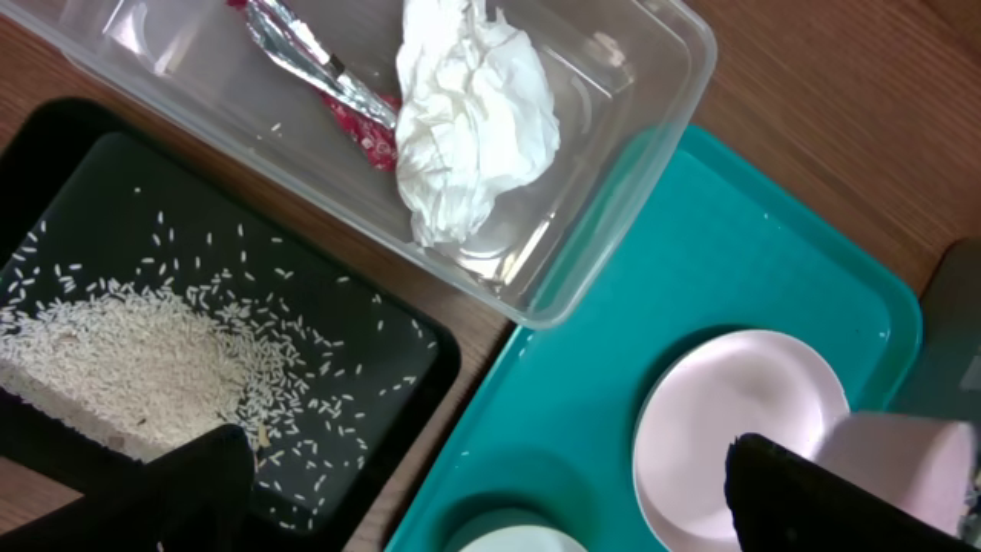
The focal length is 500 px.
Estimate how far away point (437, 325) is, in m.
0.345
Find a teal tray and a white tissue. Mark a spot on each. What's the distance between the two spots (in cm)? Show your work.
Teal tray: at (730, 262), depth ≈ 38.5 cm
White tissue: at (479, 123), depth ≈ 29.4 cm
Offset in the image plane ≈ 20.9 cm
Depth offset = 38.5 - 29.4 = 9.1 cm
Straight-line distance = sqrt(offset in the image plane^2 + depth offset^2) = sqrt(20.9^2 + 9.1^2) = 22.8 cm
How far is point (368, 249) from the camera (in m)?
0.334
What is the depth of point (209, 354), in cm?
31.6
